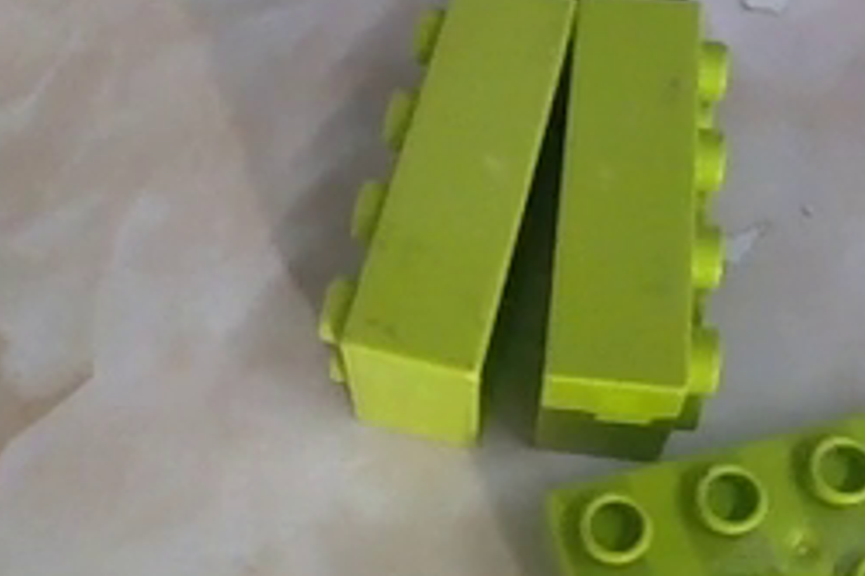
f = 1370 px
> If this photo were mirrored left-to-right, would the lime green lego at (856, 543) then appear to the right of the lime brick at (630, 355)?
no
> Turn this picture upside down. Is the lime green lego at (856, 543) then on the left or right of the lime brick at (630, 355)?
left
